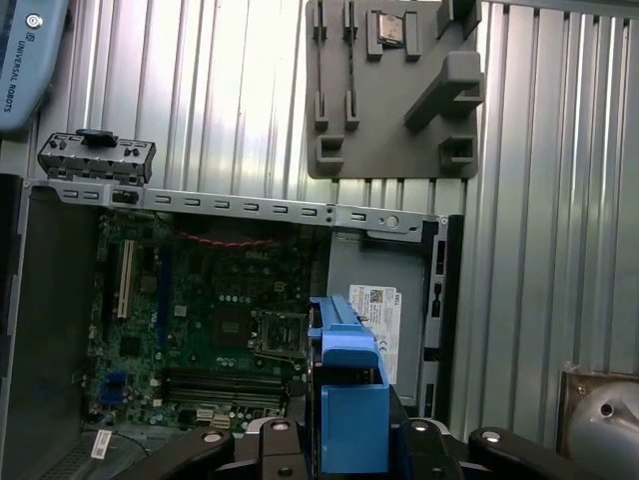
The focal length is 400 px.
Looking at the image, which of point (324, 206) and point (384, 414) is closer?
point (384, 414)

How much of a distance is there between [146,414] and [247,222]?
0.280 m

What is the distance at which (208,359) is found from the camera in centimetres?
44.4

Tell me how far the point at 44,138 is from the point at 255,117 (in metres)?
0.247

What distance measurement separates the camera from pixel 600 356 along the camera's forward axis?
49.0 centimetres

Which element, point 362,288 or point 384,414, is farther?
point 362,288

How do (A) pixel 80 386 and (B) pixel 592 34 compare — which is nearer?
(A) pixel 80 386

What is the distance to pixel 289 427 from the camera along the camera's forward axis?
0.110 m

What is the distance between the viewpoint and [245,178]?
0.472m

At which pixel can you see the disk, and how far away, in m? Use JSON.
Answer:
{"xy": [348, 401], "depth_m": 0.119}

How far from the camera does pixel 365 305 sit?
0.315 metres

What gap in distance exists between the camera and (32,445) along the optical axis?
1.120 ft

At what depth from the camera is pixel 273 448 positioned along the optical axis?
0.324ft

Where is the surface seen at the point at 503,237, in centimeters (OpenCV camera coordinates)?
(22.8, -1.0, 48.7)

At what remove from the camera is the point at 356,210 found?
301mm

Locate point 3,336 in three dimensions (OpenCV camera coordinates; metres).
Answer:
(-0.233, 0.067, 0.288)

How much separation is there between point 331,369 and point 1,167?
1.691ft

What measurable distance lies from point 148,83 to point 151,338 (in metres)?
0.299
